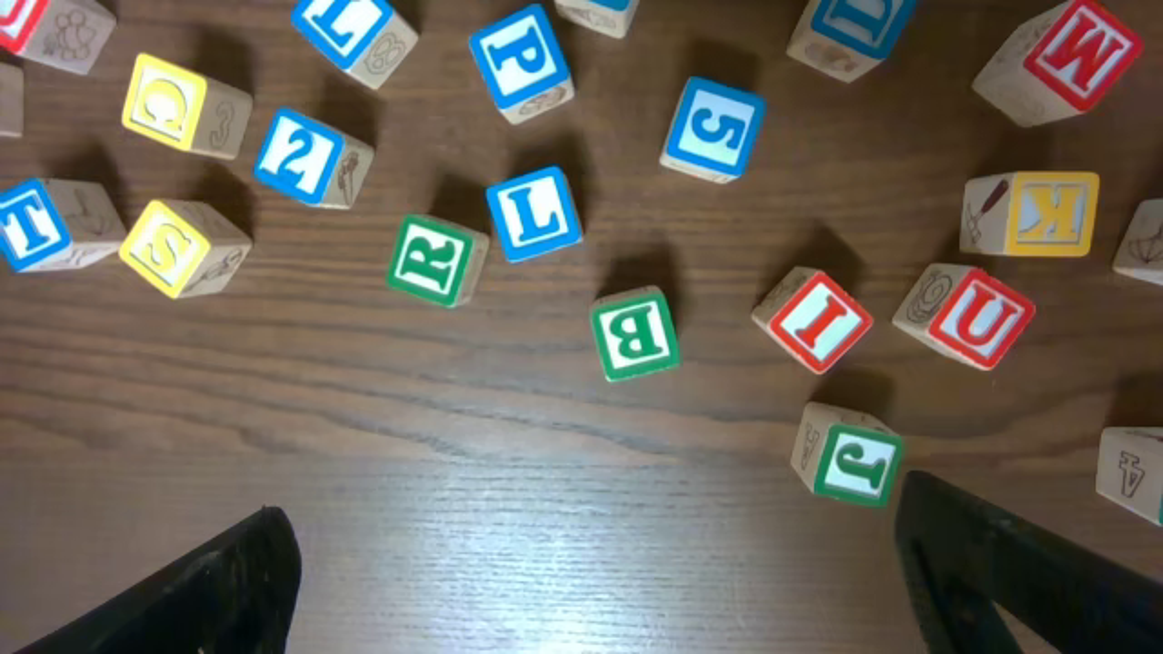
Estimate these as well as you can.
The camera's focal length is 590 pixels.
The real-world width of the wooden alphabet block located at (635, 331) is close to 3 cm.
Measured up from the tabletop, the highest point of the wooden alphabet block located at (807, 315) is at 3 cm.
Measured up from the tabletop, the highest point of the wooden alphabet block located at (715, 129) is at 3 cm.
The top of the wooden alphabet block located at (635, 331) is 3 cm above the tabletop.
